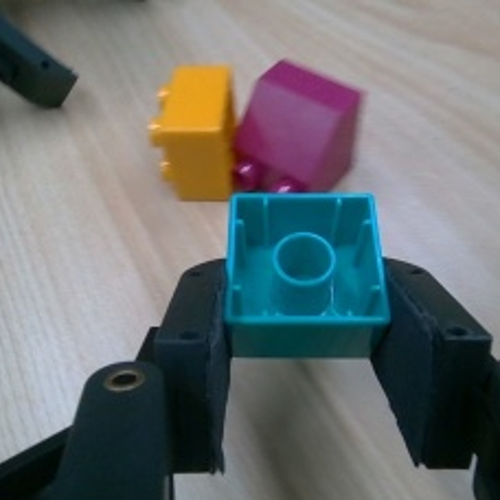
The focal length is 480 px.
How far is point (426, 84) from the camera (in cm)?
19.2
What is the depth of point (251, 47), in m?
0.212
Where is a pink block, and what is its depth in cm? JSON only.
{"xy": [297, 130], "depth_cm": 14.4}
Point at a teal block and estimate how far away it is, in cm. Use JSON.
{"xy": [305, 299], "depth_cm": 8.5}
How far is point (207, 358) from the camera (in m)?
0.068
